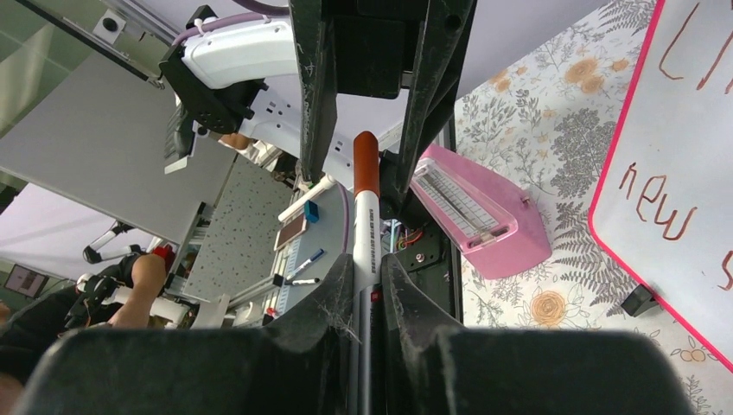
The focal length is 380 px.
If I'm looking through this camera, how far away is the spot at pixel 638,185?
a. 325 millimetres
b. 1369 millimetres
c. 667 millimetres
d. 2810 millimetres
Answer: a. 325 millimetres
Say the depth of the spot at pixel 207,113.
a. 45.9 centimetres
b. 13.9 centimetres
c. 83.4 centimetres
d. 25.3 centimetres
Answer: a. 45.9 centimetres
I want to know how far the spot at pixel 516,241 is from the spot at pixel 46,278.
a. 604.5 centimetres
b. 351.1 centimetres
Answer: b. 351.1 centimetres
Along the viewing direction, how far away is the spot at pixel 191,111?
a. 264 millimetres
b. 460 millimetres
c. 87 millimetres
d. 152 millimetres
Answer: b. 460 millimetres
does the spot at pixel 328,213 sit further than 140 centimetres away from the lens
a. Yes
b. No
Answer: b. No
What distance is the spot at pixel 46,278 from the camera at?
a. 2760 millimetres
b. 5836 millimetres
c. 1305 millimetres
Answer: a. 2760 millimetres
